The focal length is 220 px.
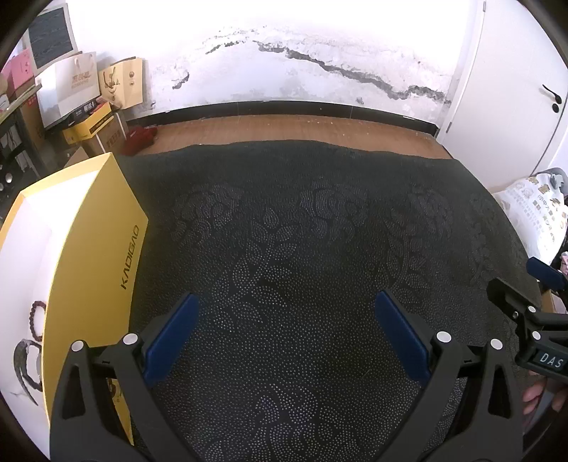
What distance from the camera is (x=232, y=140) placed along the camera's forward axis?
114.0cm

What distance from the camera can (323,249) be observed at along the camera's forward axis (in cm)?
22.7

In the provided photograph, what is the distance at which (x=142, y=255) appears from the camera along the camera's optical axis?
209mm

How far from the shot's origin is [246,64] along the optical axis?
3.430 feet

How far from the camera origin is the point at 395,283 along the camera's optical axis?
0.205m

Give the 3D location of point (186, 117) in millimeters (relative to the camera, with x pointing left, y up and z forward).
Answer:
(689, 792, 1280)

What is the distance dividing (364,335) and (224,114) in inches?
59.85

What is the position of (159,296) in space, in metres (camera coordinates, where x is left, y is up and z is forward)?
(0.125, -0.066, 0.184)

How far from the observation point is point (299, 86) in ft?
3.918

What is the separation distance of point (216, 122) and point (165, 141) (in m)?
0.352

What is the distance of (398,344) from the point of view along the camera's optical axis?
7.7 centimetres

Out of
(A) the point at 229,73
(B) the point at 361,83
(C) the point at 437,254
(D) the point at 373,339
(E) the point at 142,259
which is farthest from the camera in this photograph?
(B) the point at 361,83

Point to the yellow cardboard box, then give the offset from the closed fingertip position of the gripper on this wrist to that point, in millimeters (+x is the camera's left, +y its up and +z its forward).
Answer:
(99, 248), offset (155, 19, 2)

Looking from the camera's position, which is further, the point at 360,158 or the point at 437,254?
the point at 360,158

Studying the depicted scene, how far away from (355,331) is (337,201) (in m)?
0.157

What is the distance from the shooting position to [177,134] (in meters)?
1.188

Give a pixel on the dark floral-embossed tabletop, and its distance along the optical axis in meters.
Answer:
(320,231), 0.240 meters

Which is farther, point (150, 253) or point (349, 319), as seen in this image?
point (150, 253)

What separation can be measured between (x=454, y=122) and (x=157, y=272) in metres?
1.935

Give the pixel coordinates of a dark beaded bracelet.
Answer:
(35, 312)
